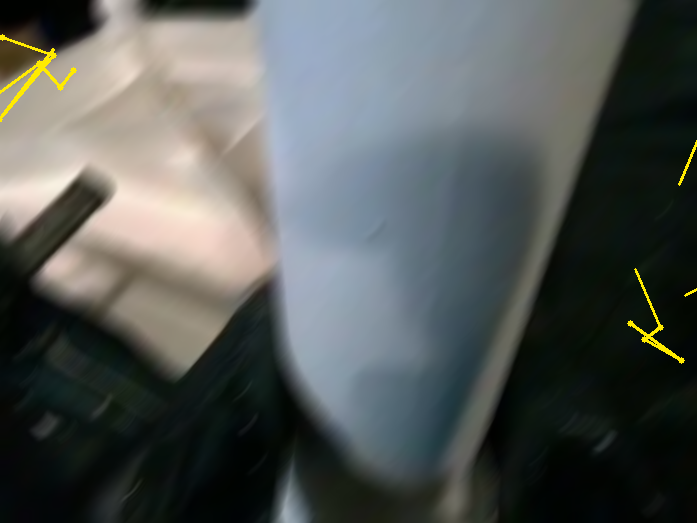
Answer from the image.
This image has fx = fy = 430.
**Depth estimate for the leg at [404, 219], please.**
0.048 m

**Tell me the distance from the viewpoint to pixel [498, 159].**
0.044 m

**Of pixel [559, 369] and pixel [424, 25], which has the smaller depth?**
pixel [424, 25]

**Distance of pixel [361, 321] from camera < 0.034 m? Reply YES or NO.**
NO

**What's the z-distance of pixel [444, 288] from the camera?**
0.052 m

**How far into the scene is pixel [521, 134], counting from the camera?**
0.043 m

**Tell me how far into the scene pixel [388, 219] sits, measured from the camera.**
0.048 m

